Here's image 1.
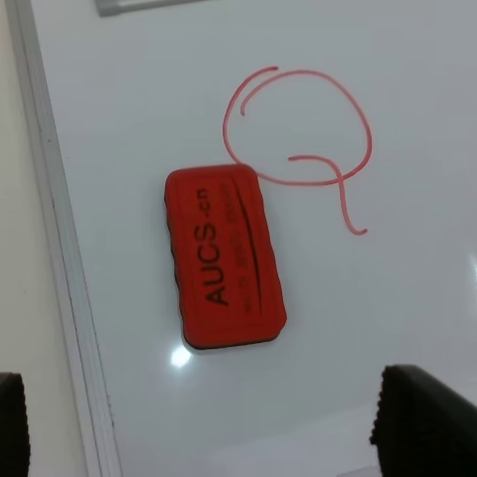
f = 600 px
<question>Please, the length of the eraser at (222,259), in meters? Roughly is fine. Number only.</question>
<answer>0.11</answer>
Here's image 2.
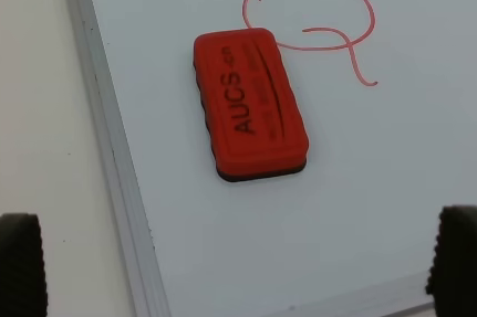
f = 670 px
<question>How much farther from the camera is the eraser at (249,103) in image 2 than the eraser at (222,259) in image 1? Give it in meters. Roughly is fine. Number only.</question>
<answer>0.08</answer>
